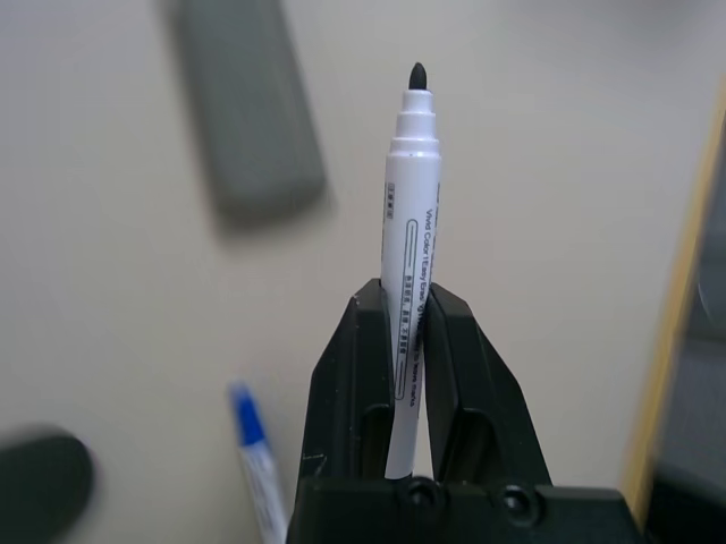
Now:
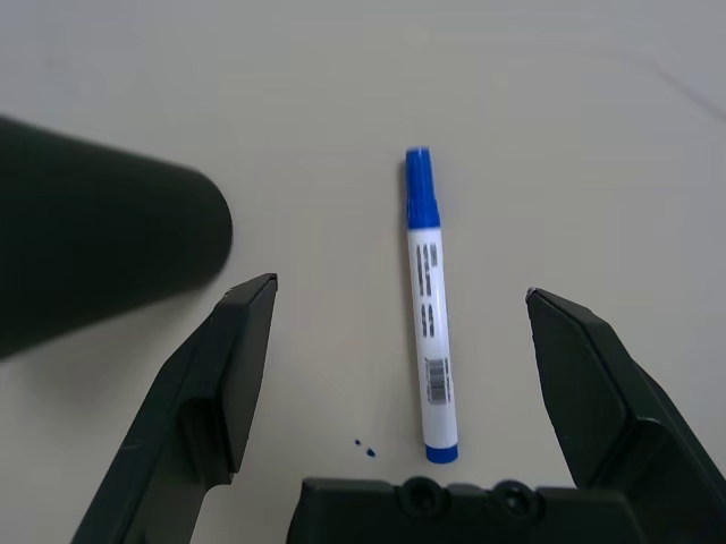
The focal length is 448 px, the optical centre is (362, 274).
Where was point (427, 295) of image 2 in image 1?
[262, 500]
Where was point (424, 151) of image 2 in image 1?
[240, 387]
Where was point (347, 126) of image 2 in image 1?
[178, 371]
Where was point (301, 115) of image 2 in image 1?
[137, 366]
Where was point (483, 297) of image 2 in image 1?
hidden
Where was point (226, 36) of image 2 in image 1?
[63, 311]
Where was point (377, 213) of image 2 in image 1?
[213, 436]
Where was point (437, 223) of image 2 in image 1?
[260, 441]
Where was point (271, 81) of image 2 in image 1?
[108, 342]
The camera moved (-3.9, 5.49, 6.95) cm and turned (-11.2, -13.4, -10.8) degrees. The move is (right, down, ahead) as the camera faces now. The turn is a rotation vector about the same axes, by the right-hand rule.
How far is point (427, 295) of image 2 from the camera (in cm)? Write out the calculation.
Match in image 1: (262, 500)
Lens distortion: small
With the camera's turn undone = (262, 500) rotated by (11.2, 13.4, 10.8) degrees = (343, 383)
Shift in y = 383 - 295 = 88 px
Pixels from centre = 383 - 274 = 109 px
Depth = (focal length * move down - pixels from centre * move ahead) / shift = (448 * 5.49 - 109 * 6.95) / 88 = (2459.52 - 757.55) / 88 = 1701.97 / 88 = 19.3 cm
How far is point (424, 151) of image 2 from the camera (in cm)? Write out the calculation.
Match in image 1: (240, 387)
Lens distortion: small
With the camera's turn undone = (240, 387) rotated by (11.2, 13.4, 10.8) degrees = (339, 281)
Shift in y = 281 - 151 = 130 px
Pixels from centre = 281 - 274 = 7 px
Depth = (focal length * move down - pixels from centre * move ahead) / shift = (448 * 5.49 - 7 * 6.95) / 130 = (2459.52 - 48.65) / 130 = 2410.87 / 130 = 18.5 cm
